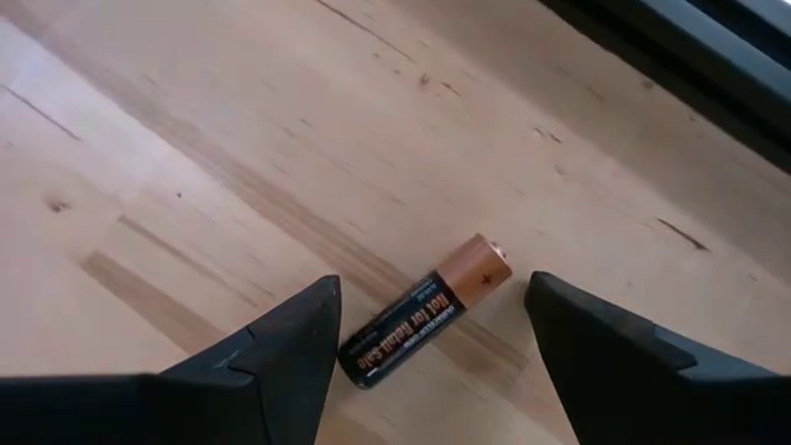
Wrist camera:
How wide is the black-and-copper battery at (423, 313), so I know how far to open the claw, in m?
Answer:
0.014
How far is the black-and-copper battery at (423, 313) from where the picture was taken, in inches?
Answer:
4.1
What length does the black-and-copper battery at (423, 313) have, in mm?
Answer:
52
